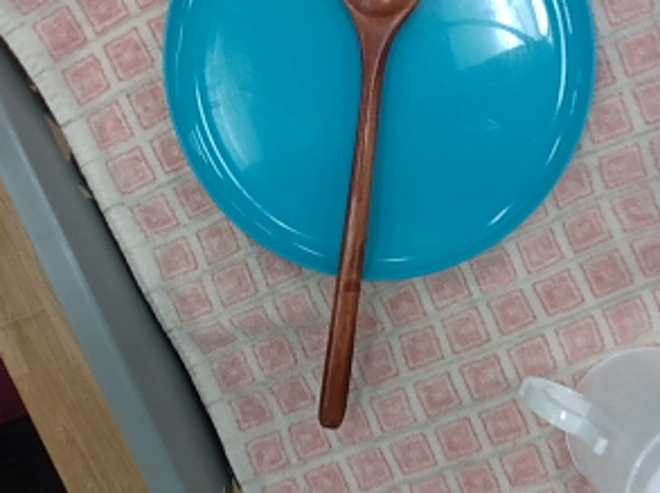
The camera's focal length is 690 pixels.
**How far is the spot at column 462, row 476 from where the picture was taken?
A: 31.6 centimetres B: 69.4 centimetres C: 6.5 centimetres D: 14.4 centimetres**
A

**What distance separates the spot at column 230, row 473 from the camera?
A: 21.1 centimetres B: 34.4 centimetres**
B

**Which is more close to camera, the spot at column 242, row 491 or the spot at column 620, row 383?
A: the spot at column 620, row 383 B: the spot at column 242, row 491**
A

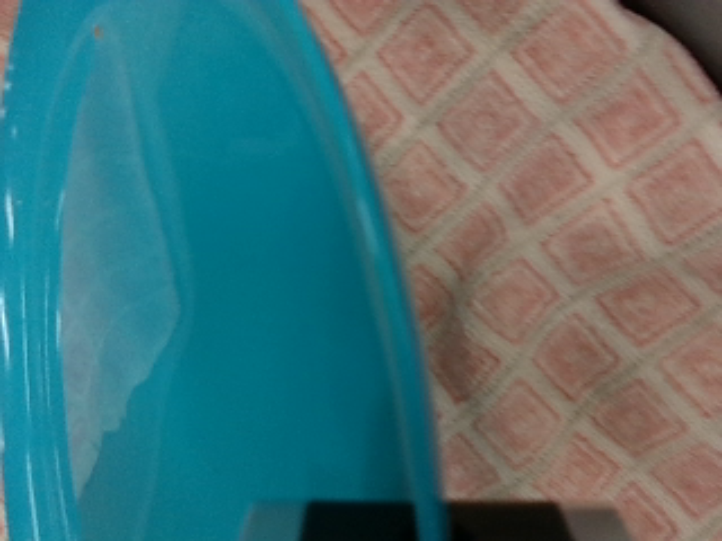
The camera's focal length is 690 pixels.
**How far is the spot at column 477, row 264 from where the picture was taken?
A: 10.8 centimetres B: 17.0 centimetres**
B

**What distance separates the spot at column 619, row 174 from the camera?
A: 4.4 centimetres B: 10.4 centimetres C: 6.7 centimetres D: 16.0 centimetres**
D

